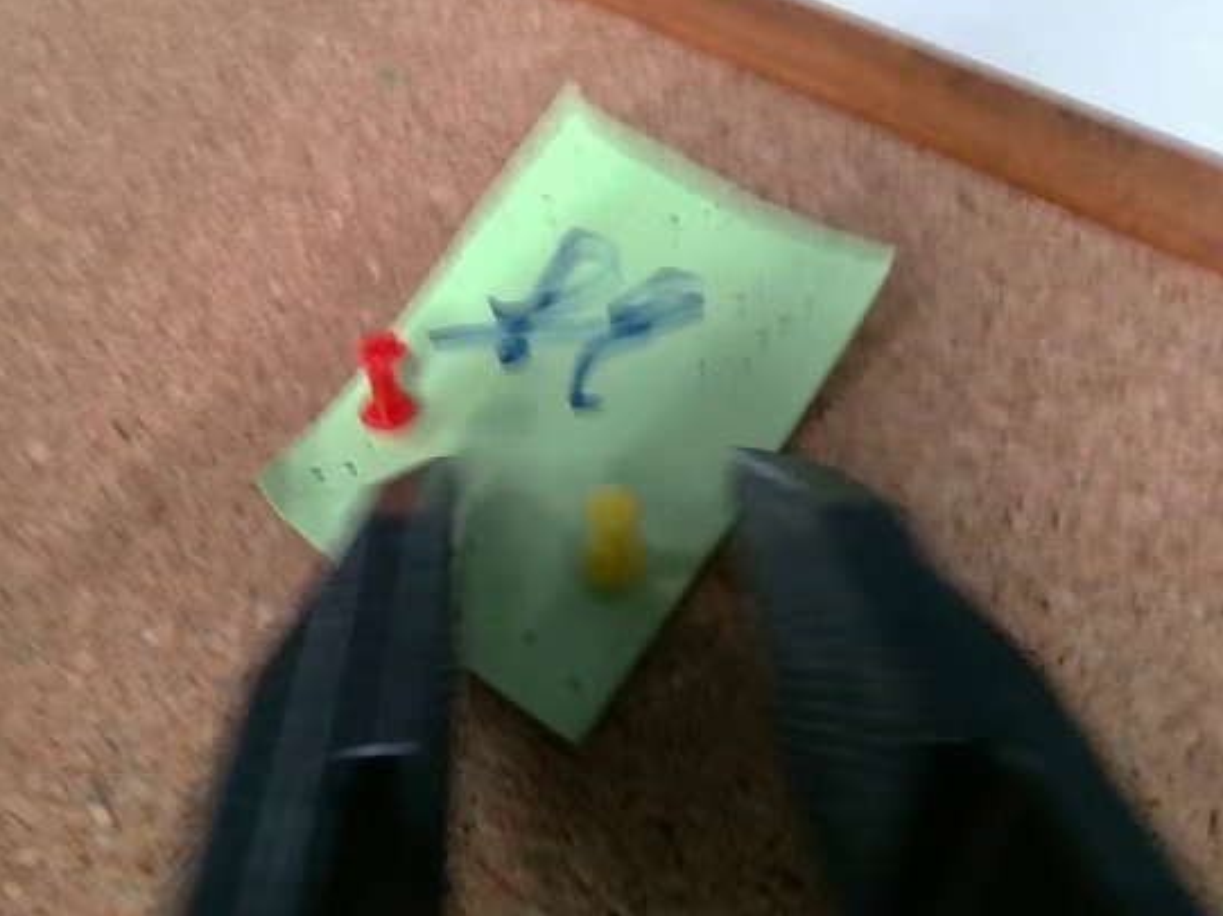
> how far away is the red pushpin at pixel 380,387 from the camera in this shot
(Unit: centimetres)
~11.1cm
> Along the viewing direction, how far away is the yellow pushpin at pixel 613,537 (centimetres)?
~10.5cm
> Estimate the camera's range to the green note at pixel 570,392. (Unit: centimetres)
~11.5cm
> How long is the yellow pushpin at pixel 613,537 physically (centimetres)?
~1.3cm
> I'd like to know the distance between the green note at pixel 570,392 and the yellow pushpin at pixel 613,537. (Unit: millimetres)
~21mm
